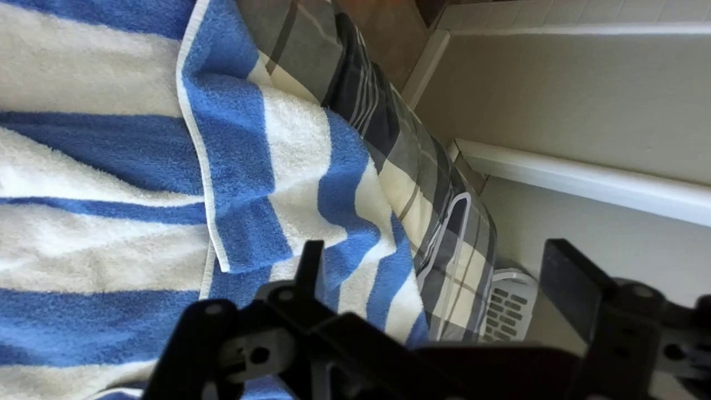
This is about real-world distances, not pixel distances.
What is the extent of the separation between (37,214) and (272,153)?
18.6 centimetres

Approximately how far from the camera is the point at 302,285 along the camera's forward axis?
0.405 ft

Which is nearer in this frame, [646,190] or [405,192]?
[405,192]

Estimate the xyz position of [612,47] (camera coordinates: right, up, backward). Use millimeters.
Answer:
(739, 450, -1185)

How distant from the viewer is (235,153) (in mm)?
367

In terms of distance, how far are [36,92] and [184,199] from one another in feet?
0.405

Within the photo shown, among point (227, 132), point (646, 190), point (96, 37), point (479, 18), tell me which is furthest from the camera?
point (479, 18)

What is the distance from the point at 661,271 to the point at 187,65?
117.6cm

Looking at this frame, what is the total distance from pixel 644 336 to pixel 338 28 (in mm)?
469

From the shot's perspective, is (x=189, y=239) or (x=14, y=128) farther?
(x=189, y=239)

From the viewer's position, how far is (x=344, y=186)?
1.621 ft

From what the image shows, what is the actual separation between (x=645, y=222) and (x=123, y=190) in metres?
1.219

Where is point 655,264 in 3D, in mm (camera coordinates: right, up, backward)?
(757, -159, -1039)

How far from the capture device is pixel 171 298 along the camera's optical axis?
381 mm

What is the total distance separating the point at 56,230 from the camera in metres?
0.299

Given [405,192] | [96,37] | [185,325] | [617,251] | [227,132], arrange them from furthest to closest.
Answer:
1. [617,251]
2. [405,192]
3. [227,132]
4. [96,37]
5. [185,325]

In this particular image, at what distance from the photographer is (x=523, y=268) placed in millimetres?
1283

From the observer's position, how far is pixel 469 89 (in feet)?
4.708

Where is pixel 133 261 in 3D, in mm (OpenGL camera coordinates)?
(-192, -51, -349)

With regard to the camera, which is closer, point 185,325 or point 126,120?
point 185,325

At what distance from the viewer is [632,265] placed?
1069 mm

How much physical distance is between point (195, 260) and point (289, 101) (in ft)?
0.580

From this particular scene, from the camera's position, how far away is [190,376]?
0.084m
